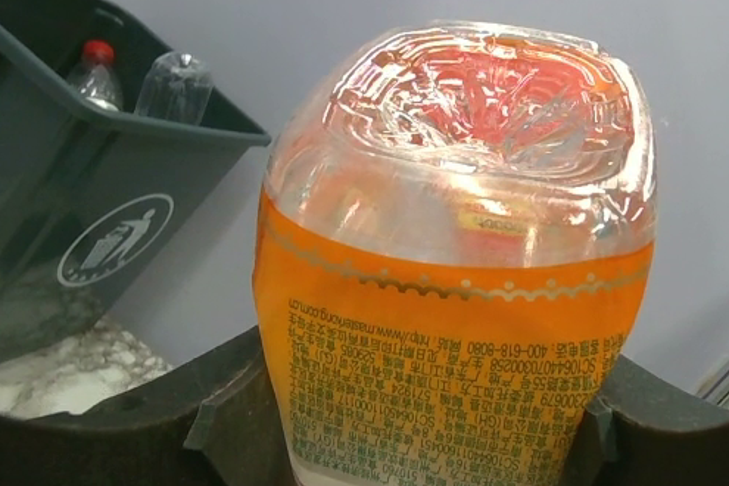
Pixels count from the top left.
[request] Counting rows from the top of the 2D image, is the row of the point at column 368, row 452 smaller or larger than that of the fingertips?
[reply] larger
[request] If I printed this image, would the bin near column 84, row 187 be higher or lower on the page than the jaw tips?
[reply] higher
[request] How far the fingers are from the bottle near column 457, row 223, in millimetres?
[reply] 68 mm
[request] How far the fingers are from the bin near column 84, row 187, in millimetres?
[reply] 448 mm
